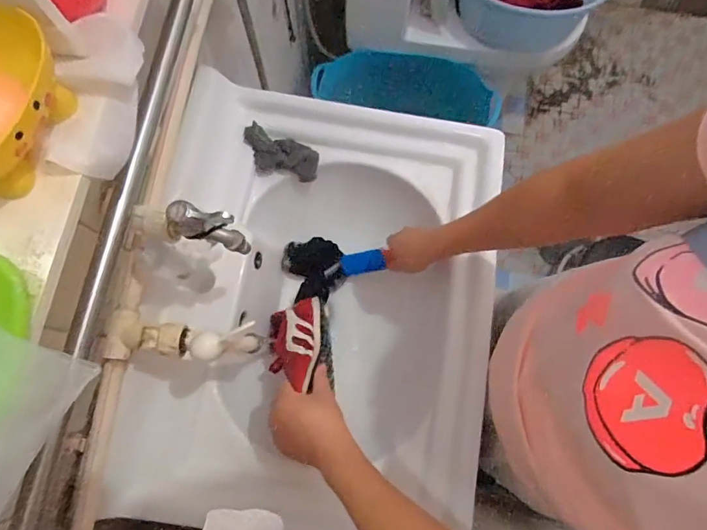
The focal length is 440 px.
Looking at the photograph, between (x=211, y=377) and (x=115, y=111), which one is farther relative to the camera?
(x=211, y=377)

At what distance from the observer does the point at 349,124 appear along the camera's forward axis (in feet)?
2.234

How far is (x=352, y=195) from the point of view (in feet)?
2.370

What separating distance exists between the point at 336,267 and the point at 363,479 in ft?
1.331

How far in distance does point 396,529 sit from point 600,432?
19.4cm

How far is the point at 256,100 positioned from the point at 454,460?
0.600 meters

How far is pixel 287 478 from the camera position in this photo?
1.825 feet

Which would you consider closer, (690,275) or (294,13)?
(690,275)

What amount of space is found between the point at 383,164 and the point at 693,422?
0.537 metres

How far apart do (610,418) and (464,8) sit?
1.210 meters

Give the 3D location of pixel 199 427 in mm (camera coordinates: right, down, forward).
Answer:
(-200, 211, 566)

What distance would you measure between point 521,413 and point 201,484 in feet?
1.277

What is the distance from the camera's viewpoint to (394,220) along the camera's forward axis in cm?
73.9

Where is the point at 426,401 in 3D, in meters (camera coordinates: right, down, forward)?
(0.115, 0.214, 0.678)

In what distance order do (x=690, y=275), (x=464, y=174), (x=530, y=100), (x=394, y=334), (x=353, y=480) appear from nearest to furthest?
(x=690, y=275) → (x=353, y=480) → (x=464, y=174) → (x=394, y=334) → (x=530, y=100)

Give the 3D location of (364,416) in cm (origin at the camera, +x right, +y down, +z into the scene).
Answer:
(1.7, 22.6, 64.7)

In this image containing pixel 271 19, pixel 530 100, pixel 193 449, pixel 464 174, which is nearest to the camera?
pixel 193 449

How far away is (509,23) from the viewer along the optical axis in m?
1.144

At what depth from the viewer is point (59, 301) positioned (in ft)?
1.480

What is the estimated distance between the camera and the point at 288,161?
2.193ft

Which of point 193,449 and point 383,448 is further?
point 383,448

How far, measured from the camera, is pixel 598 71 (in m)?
1.711

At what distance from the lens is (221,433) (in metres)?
0.569
